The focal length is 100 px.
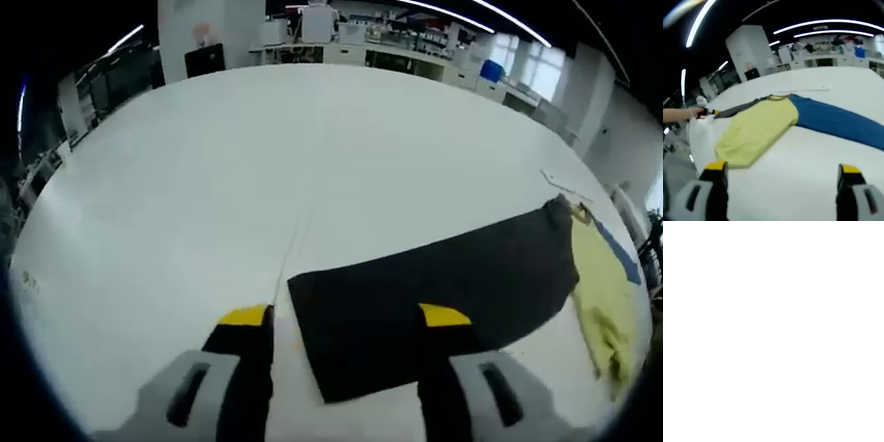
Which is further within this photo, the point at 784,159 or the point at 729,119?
the point at 729,119

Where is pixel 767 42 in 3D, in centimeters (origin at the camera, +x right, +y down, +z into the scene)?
(-26.0, -248.6, 288.5)

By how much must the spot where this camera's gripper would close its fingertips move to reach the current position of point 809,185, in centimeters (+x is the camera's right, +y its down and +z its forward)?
(4.3, 6.9, 0.6)

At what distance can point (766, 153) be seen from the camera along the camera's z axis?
0.747ft

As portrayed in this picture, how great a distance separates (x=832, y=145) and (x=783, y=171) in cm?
12.5

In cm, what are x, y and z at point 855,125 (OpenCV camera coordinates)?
(22.0, 3.5, 18.8)

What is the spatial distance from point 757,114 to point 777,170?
10.34 inches

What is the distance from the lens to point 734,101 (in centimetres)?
76.3

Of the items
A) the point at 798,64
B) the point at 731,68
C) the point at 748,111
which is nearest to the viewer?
the point at 748,111

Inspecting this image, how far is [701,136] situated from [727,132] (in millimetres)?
281

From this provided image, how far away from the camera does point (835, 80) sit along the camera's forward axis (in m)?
0.465

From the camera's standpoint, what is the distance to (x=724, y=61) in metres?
4.403

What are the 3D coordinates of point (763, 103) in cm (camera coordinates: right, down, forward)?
(-5.0, -3.8, 48.4)

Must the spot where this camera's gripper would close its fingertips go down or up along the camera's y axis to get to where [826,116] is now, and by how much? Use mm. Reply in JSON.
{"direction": "up", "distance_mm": 49}

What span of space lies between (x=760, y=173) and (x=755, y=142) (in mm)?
95

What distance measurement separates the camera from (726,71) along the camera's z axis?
464.0 centimetres

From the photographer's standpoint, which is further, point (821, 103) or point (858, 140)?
point (821, 103)

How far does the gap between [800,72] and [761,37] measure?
114.66 inches

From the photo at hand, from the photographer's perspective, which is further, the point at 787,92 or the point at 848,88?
the point at 787,92

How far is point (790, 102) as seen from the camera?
1.312 feet

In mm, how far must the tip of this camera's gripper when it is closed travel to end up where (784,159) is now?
87

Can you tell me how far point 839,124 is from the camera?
21.8 cm

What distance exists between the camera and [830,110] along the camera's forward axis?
0.902ft

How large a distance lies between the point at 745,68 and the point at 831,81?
2928 mm

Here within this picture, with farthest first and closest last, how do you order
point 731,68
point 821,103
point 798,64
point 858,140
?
point 731,68 → point 798,64 → point 821,103 → point 858,140

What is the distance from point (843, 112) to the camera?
24.6 cm

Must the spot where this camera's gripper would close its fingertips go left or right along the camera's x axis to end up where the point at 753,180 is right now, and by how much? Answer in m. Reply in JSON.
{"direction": "left", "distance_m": 0.068}
